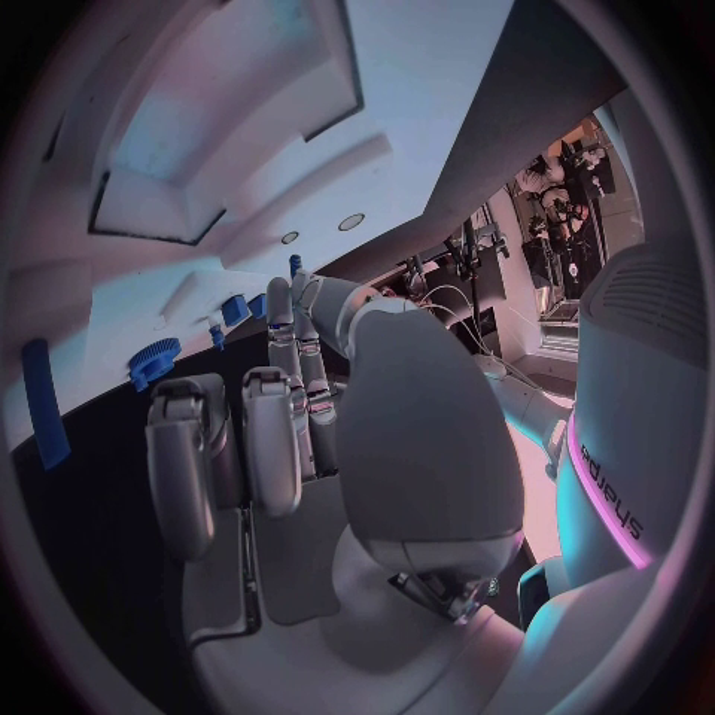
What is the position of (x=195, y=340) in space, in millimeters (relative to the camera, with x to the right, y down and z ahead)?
(-212, -18, 226)

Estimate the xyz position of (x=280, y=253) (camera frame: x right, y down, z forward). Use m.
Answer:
(-0.053, -0.062, 0.138)

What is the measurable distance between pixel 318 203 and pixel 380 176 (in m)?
0.038

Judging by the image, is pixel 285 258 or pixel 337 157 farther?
pixel 285 258

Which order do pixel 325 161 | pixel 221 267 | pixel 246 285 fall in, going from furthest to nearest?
pixel 246 285, pixel 221 267, pixel 325 161

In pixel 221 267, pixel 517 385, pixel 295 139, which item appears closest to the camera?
pixel 295 139

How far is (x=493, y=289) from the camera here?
133.6cm

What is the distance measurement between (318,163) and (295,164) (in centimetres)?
1.2

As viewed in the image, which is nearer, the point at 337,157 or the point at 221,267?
the point at 337,157

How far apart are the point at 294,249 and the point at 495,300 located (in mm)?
1720

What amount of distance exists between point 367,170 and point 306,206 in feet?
0.118

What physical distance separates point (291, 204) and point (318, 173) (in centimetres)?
1.9

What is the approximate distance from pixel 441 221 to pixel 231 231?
0.347 meters

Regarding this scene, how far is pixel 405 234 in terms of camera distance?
311 mm

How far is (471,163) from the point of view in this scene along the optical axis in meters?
0.137

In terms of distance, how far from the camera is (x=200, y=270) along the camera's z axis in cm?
10.1

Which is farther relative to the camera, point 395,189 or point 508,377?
point 508,377

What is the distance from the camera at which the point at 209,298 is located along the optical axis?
5.25 inches

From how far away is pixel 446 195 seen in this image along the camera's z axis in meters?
0.202

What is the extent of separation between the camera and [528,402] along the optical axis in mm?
367

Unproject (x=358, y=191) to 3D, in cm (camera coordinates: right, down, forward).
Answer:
(0.4, -7.9, 10.5)

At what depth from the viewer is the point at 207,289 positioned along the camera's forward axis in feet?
0.398

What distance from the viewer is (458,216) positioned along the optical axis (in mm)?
314
